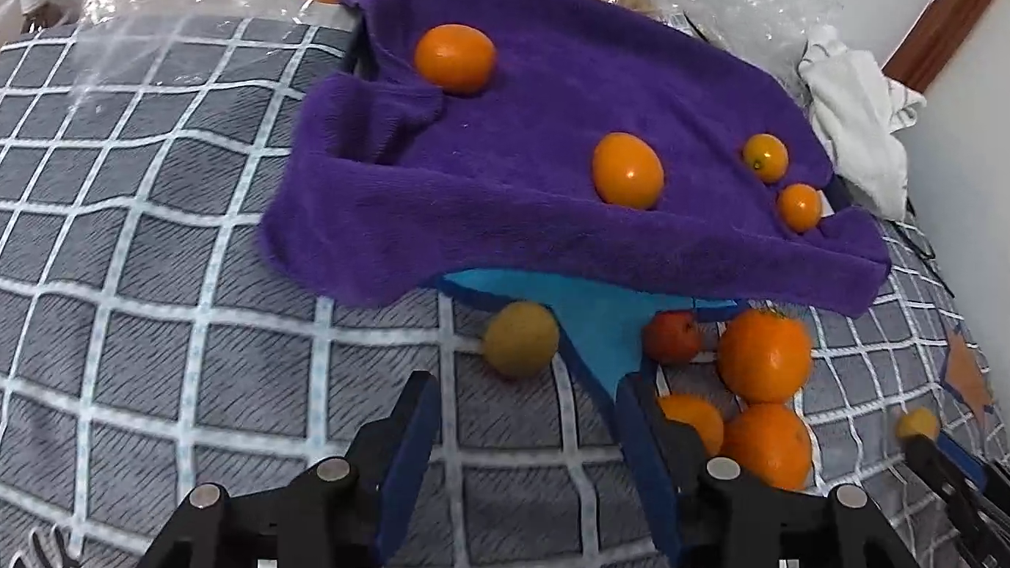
### If a tape measure were stretched from the orange fruit at (x=766, y=439) to the round yellow-green fruit at (x=522, y=336), which way would it unroll in the image, left or right?
left

### To put the orange fruit at (x=766, y=439) at the image centre by sliding the object itself, should it move right or left?
left

